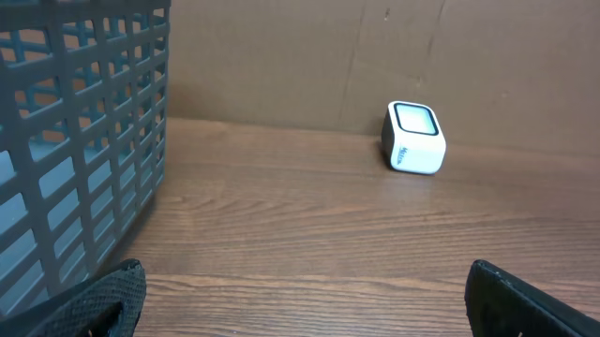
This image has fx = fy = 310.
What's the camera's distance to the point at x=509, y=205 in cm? 48.0
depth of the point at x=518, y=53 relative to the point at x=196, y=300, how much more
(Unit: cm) 32.8
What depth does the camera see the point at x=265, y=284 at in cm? 29.3
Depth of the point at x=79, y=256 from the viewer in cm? 20.9
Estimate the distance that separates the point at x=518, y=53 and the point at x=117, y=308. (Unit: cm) 75.4
